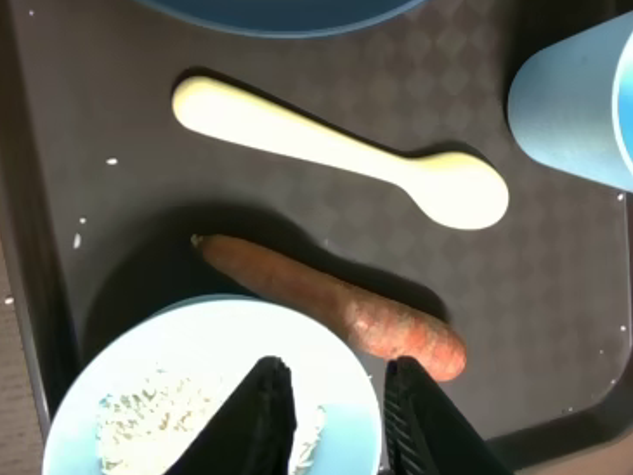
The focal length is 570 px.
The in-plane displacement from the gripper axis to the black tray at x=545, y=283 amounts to 108 millimeters right and 97 millimeters down.
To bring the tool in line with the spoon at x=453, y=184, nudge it right.
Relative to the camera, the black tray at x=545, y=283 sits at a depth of 285 millimeters.
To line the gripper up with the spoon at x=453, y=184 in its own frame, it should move 56 millimeters right and 41 millimeters down.
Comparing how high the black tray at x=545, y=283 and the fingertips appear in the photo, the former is higher.
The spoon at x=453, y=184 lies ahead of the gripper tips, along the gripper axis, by 162 millimeters.
